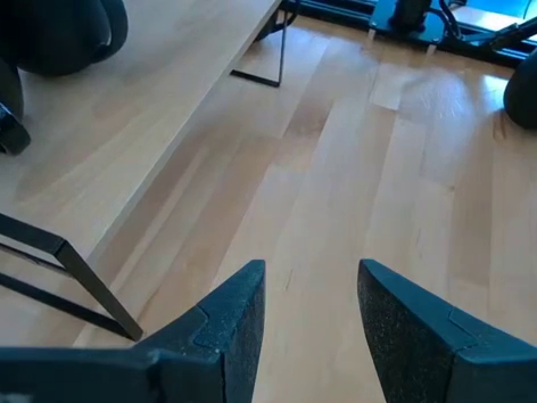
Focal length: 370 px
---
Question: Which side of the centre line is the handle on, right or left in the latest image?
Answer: left

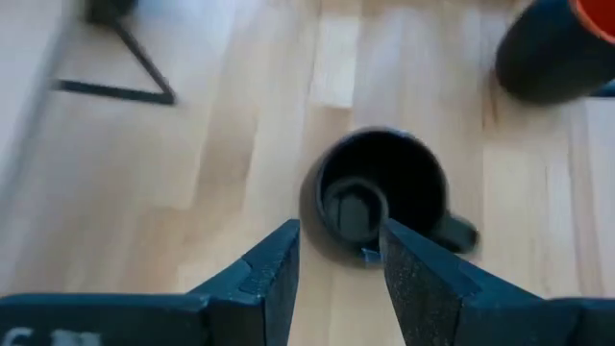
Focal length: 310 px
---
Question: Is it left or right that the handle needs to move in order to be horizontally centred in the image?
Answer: left

